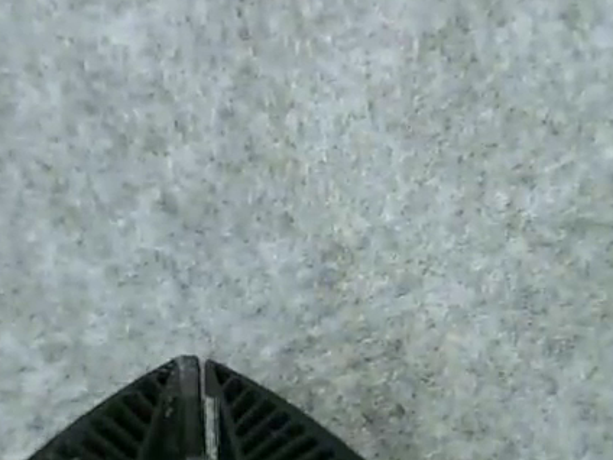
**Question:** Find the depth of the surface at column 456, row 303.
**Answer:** Somewhere near 12.3 cm.

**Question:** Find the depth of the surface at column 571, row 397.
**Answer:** Somewhere near 13.1 cm.

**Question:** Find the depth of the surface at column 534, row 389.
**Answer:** Somewhere near 12.8 cm.

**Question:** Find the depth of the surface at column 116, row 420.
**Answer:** Somewhere near 10.1 cm.

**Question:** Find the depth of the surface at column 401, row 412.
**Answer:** Somewhere near 12.0 cm.

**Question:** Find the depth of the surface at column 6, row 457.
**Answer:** Somewhere near 10.0 cm.

